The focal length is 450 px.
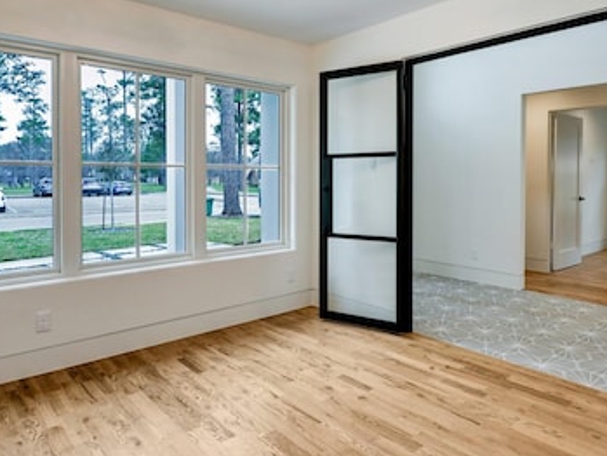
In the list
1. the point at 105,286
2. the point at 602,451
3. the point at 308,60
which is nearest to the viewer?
the point at 602,451

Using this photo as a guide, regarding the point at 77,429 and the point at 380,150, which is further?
the point at 380,150

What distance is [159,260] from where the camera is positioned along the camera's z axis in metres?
3.85

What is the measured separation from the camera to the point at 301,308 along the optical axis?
15.4 feet

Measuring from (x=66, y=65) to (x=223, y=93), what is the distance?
130 cm

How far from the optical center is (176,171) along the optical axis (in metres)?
3.89

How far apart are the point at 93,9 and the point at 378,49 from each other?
2261 mm

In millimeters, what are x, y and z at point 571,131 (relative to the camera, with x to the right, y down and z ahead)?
(3958, -1440, 6410)

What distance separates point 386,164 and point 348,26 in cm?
129

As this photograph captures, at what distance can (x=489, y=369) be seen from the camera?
3.17 m

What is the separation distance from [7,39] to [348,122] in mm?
2649

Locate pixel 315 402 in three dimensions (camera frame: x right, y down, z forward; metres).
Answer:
(0.08, 1.01, 2.76)

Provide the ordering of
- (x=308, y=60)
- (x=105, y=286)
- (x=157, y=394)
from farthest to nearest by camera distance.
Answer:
(x=308, y=60) > (x=105, y=286) > (x=157, y=394)

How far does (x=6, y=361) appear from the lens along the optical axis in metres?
3.10

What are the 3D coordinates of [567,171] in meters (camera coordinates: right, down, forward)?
(3.88, -0.85, 6.42)

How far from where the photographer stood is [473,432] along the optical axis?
2.41 metres

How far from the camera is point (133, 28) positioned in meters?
3.38

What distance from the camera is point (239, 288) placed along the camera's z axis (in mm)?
4191

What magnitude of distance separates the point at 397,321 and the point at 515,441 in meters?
1.62

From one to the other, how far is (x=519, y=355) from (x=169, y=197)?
3.02 meters

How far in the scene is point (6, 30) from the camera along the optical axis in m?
2.89

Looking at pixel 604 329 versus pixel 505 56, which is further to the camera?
pixel 505 56

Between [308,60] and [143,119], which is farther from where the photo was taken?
[308,60]
